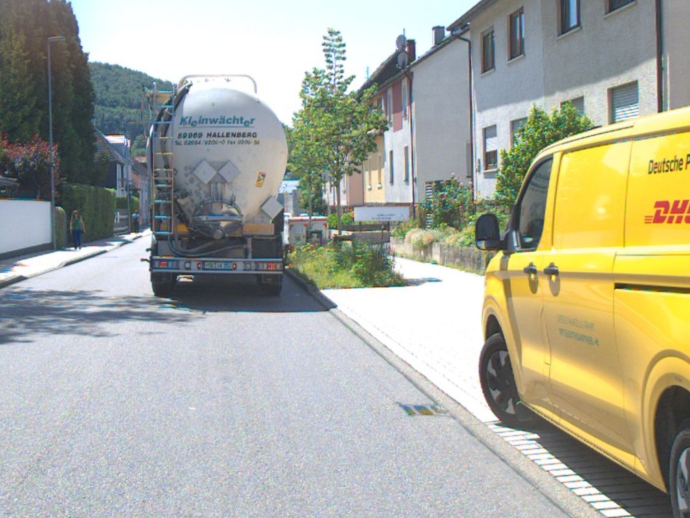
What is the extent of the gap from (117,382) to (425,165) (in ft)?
125

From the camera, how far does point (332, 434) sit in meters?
7.89

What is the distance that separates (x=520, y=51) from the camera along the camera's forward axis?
1245 inches

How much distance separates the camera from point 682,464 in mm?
5061

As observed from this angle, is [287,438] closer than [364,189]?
Yes

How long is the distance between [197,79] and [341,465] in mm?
14214

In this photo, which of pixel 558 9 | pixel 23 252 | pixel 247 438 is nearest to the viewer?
pixel 247 438

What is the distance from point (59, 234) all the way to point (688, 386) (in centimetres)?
4254

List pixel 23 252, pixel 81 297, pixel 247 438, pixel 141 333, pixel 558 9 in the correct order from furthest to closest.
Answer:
pixel 23 252 → pixel 558 9 → pixel 81 297 → pixel 141 333 → pixel 247 438

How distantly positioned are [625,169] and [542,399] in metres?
2.18

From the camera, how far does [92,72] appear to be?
64.1 metres

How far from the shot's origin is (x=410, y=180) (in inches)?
1924

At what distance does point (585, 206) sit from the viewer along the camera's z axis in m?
6.29

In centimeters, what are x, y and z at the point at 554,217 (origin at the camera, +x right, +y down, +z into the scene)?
(126, -24, 684)

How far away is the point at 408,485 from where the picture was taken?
21.3 feet

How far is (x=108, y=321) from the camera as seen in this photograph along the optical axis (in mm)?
15693

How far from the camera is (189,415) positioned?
8308mm

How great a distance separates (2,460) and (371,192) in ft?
181

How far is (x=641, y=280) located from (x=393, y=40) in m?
56.8

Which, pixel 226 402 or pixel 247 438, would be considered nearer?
pixel 247 438

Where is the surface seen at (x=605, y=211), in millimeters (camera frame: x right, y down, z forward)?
(1348, -237, 5918)

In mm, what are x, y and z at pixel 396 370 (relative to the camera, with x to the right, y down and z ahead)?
(500, 1063, 11189)

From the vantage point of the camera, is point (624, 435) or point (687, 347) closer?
point (687, 347)
